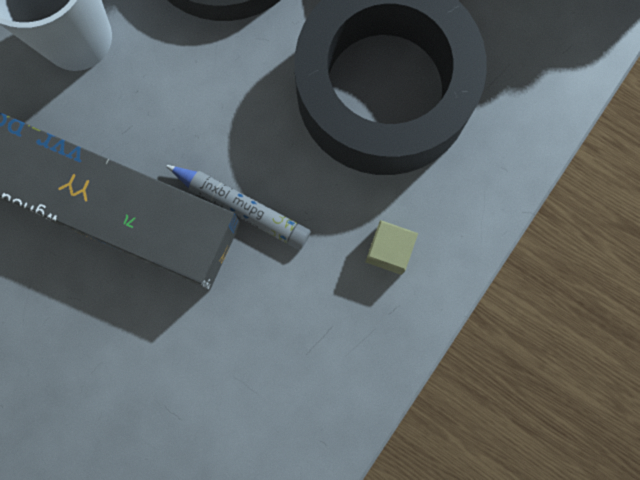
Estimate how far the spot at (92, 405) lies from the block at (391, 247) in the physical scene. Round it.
~21cm
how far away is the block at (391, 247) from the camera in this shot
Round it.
Maybe 50cm.
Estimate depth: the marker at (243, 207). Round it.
Approximately 51cm.
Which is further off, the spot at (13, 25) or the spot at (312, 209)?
The more distant is the spot at (312, 209).
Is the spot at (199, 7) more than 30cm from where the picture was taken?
Yes.
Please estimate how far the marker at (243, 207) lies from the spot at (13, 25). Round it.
Roughly 17cm.
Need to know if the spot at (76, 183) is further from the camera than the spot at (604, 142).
No.
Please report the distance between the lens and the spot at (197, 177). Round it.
It's roughly 52cm from the lens.
